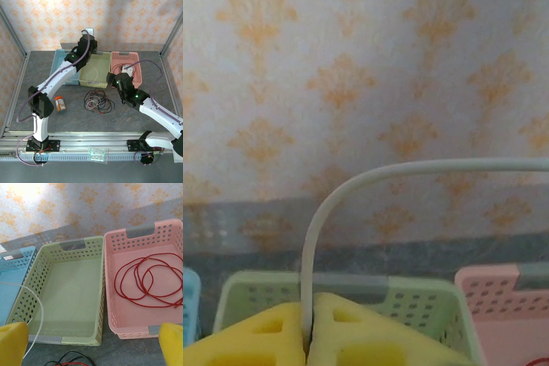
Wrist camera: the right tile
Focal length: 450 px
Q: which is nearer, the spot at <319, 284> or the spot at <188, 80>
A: spot at <188, 80>
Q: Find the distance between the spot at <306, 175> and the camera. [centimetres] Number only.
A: 44.4
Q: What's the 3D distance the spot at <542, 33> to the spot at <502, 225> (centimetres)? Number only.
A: 25.6
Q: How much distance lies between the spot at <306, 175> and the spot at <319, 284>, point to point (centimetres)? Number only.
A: 11.0
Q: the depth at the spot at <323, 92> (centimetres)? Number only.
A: 37.9
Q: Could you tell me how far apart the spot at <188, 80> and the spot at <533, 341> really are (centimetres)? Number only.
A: 41.6
